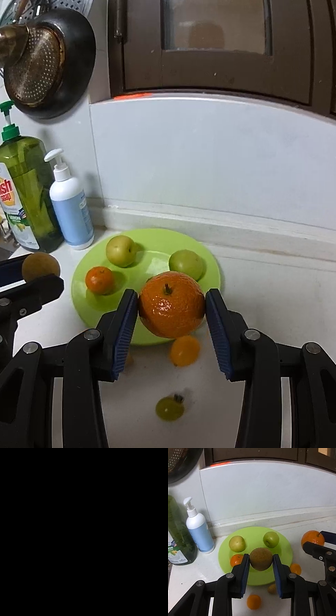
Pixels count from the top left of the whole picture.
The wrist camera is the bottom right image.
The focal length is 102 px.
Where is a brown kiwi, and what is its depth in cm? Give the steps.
Location: (261, 559)
Opposite edges: (261, 547), (261, 571)
Size in pixels = 571 - 547 = 24 px
Real size ≈ 2.7 cm
Distance = focal length * real size / size in pixels = 102 * 2.7 / 24 = 11.5 cm
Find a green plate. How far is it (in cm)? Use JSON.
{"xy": [285, 549], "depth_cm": 30.0}
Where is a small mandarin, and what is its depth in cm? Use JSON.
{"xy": [235, 560], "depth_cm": 24.1}
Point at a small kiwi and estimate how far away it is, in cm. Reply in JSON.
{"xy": [272, 588], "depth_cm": 20.1}
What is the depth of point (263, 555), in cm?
10.9
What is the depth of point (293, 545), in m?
0.34
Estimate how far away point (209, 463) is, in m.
0.26
